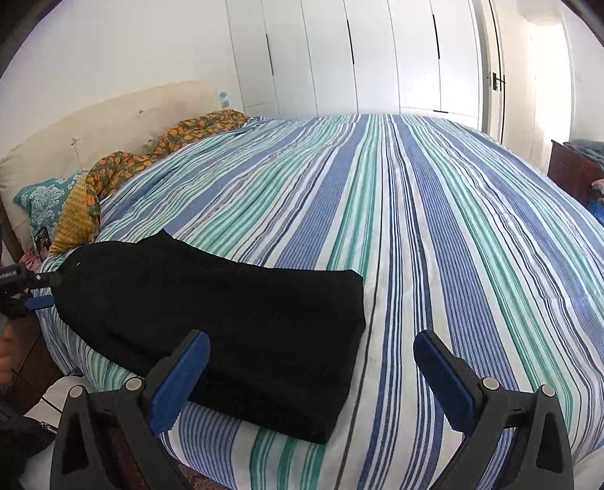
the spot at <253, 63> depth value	76.0 inches.
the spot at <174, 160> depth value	33.2 inches.
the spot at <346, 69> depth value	69.7 inches.
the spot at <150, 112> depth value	39.4 inches.
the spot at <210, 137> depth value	42.6 inches.
